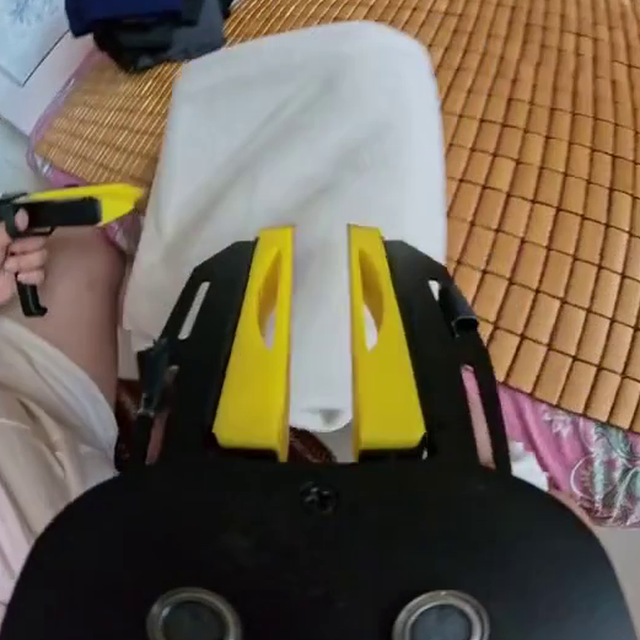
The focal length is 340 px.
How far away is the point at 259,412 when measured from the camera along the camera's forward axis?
0.229 ft

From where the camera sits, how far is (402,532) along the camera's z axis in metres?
0.049

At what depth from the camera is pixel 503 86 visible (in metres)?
0.267

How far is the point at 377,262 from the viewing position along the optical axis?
99 mm

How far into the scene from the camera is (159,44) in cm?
41.8

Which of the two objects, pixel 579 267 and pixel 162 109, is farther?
pixel 162 109

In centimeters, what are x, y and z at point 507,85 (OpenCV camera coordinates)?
(20.0, -22.9, 26.5)

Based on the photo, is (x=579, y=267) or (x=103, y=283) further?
(x=103, y=283)

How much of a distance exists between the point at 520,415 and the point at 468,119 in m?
0.268

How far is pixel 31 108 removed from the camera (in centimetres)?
63.9

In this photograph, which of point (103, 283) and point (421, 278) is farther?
point (103, 283)

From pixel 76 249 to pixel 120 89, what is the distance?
36.6 centimetres

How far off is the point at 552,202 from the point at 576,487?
0.765 feet

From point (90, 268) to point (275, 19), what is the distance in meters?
0.482

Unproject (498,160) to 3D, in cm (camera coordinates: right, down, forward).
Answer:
(16.3, -13.5, 26.0)

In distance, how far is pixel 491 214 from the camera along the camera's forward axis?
0.841ft

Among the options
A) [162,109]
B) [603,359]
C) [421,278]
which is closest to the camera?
[421,278]

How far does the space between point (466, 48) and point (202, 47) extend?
0.430 meters

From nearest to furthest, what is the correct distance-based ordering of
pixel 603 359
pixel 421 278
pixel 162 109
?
pixel 421 278 → pixel 603 359 → pixel 162 109

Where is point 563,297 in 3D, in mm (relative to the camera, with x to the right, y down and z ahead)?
(186, -7, 228)

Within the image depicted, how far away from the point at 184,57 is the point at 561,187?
1.975ft

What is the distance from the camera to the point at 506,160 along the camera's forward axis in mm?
257

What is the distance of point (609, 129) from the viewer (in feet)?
0.730
